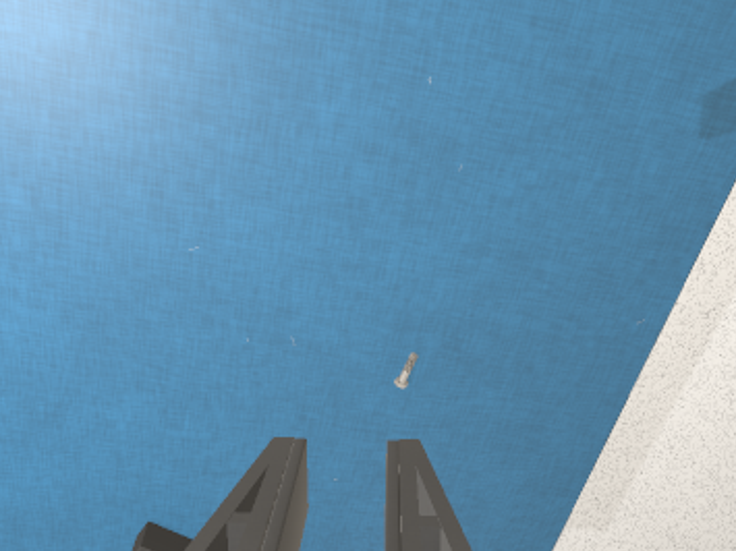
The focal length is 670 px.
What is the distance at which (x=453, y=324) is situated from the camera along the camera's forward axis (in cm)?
40.2

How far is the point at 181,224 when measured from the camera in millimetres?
368

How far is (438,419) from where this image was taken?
17.11 inches

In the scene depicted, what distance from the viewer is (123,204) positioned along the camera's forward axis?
361 millimetres

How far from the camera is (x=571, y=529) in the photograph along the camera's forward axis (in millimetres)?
1508

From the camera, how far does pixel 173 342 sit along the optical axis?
0.40 metres

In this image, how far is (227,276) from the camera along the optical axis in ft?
1.25

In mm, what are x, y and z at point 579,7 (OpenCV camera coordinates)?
(100, -125, 327)

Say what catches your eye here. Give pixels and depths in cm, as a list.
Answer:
- block (158,547): 45.1 cm
- bolt (405,371): 40.9 cm

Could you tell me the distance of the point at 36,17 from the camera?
32.1cm

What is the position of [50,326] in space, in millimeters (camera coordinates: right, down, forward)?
(-183, 31, 392)
